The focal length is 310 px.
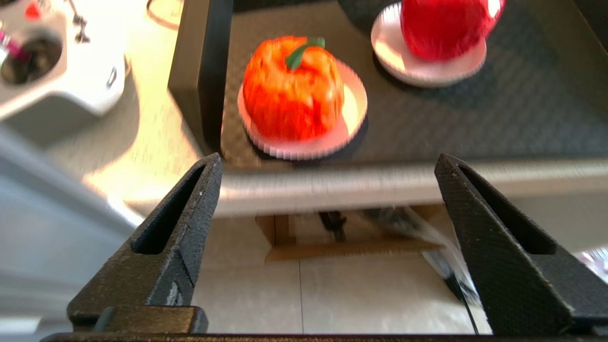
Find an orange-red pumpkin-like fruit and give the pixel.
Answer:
(292, 88)

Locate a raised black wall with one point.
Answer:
[202,71]

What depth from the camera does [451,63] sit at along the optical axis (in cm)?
27.8

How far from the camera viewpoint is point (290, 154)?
238mm

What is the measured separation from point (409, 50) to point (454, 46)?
39 millimetres

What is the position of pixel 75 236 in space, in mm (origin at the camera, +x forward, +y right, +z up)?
(194, -147, -42)

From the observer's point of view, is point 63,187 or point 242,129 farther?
point 242,129

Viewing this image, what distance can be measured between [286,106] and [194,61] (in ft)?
0.347

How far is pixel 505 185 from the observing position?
0.850 ft

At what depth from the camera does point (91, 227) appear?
8.17 inches

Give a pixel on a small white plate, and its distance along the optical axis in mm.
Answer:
(354, 107), 260 mm

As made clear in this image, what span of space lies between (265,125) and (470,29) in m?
0.179

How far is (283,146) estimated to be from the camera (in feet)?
0.781

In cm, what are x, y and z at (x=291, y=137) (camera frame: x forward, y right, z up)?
(22.6, -1.0, 2.4)

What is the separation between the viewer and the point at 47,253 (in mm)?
175

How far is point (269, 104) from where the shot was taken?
207 mm

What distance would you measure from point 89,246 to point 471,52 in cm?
34.9

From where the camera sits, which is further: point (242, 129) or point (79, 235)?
point (242, 129)

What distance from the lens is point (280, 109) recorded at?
0.676ft
